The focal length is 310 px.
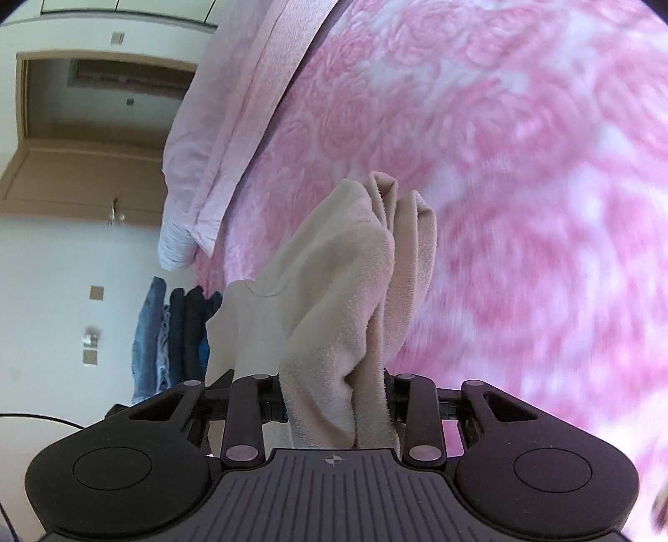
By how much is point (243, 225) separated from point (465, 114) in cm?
50.8

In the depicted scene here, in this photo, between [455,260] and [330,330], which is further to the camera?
[455,260]

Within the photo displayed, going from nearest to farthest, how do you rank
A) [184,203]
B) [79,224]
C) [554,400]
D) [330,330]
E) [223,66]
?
[330,330] → [554,400] → [223,66] → [184,203] → [79,224]

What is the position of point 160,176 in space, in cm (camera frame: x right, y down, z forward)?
(-121.3, -83.7, 200.4)

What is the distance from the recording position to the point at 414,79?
257mm

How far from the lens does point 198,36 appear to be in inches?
50.17

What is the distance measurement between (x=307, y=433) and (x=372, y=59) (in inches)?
15.70

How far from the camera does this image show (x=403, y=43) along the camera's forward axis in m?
0.264

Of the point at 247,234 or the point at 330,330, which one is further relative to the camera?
the point at 247,234

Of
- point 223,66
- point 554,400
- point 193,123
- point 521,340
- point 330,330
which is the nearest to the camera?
point 330,330

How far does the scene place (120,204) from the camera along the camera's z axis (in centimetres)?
176.6

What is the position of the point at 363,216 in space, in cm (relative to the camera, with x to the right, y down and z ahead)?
(1.4, -2.5, 10.8)

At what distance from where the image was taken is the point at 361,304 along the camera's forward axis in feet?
0.309

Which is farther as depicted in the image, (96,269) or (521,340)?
(96,269)

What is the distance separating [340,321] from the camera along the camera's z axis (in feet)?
0.305

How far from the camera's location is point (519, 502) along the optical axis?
37mm

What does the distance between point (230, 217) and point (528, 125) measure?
66.1cm

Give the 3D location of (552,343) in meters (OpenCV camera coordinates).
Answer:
(0.133, 0.032, 0.143)

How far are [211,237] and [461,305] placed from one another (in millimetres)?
695

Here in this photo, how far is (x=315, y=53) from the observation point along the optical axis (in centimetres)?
42.4

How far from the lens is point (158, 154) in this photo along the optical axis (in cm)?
205.4

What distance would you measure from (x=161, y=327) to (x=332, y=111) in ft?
1.835

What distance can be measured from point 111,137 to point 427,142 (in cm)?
267.7
